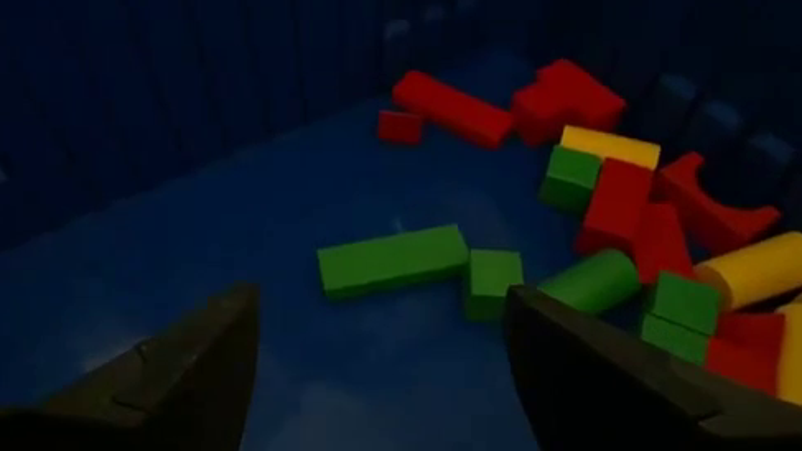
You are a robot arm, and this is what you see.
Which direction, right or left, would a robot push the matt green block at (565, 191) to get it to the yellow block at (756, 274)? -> right
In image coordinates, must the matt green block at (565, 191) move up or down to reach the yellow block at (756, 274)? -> down
